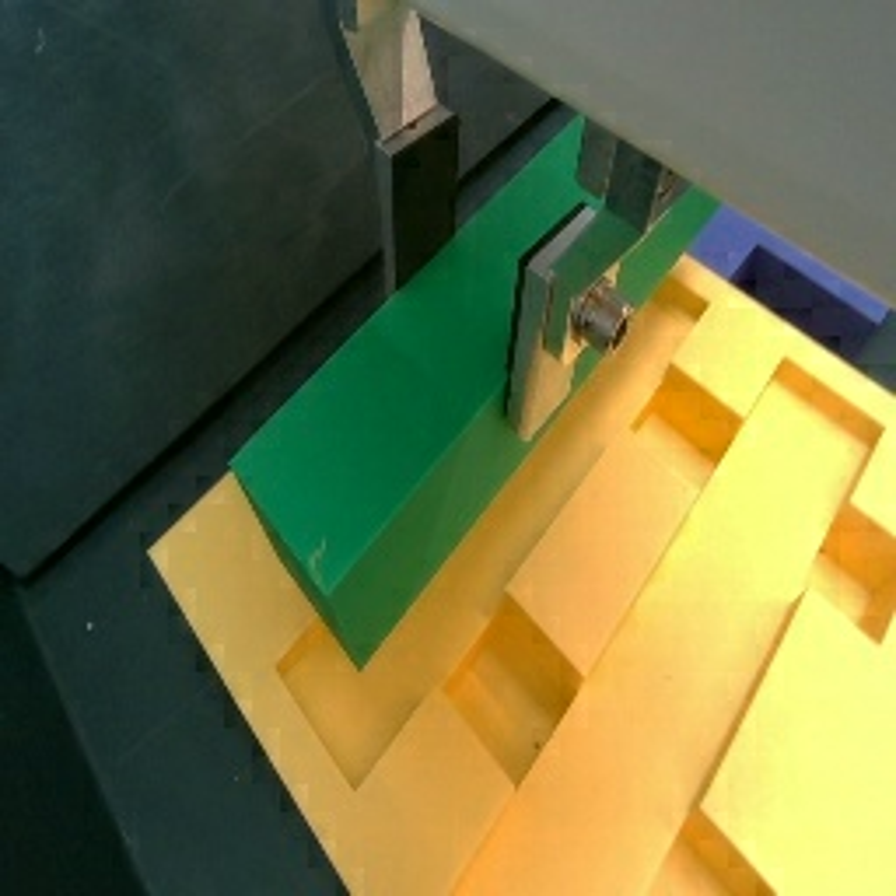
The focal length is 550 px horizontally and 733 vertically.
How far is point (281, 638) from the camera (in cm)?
17.9
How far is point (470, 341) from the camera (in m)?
0.138
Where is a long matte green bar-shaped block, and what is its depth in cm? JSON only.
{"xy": [376, 470], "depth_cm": 12.3}
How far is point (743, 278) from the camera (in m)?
0.296
